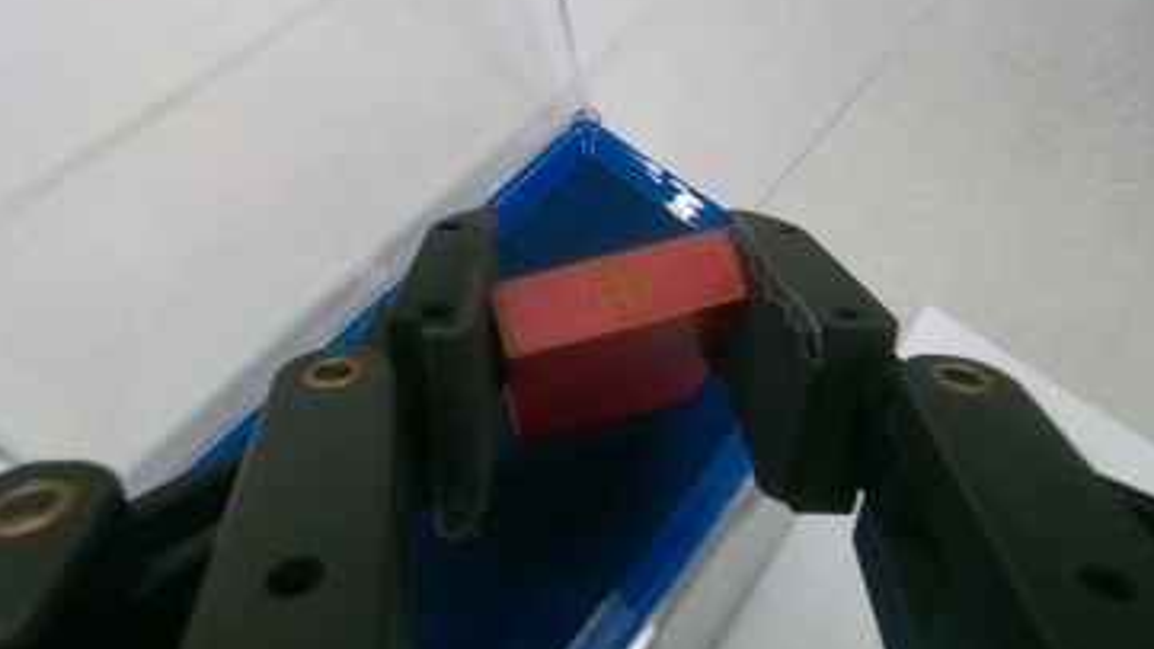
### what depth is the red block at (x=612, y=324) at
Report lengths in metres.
0.096 m

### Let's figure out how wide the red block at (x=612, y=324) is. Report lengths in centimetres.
3.4 cm

